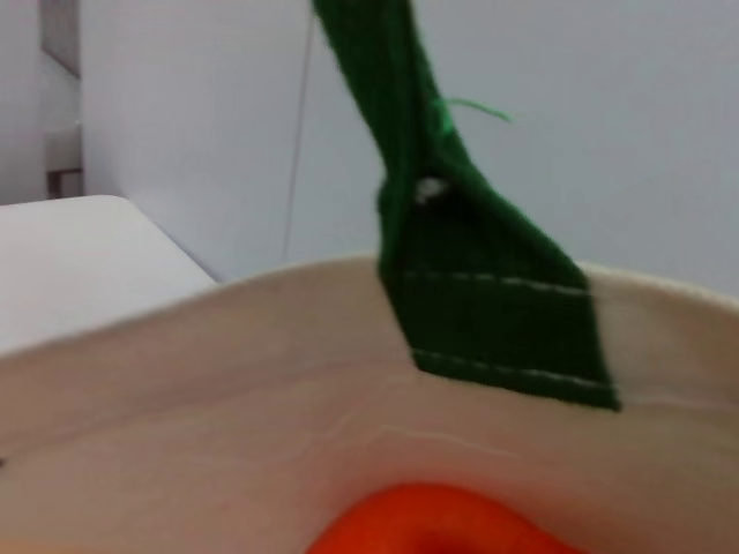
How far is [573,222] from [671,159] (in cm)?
5.0

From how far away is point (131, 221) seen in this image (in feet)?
2.190

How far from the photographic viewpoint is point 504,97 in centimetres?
31.7

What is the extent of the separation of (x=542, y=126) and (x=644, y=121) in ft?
0.157

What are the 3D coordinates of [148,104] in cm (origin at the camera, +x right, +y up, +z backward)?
(-20.5, 15.6, -63.1)

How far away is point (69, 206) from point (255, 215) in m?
0.265

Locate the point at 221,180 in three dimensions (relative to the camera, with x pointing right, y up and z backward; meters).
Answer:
(-0.122, 0.077, -0.547)

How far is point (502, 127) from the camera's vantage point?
1.050 feet

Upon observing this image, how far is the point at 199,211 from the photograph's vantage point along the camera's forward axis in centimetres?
58.7

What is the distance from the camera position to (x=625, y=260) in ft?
0.927

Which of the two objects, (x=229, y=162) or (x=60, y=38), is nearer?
(x=229, y=162)

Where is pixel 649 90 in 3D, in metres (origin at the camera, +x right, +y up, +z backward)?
(0.101, 0.070, -0.263)

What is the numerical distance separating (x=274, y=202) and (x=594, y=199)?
0.844ft

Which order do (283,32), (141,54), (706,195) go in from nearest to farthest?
(706,195), (283,32), (141,54)

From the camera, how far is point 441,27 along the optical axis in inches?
13.35

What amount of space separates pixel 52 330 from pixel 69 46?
1.370 feet

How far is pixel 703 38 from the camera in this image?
0.244 metres

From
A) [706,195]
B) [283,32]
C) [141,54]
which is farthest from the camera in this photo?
[141,54]

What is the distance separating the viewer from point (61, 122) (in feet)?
2.562

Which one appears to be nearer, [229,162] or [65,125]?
[229,162]

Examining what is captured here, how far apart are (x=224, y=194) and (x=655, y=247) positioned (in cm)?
35.9

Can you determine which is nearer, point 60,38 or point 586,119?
point 586,119

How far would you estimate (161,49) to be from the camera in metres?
0.590
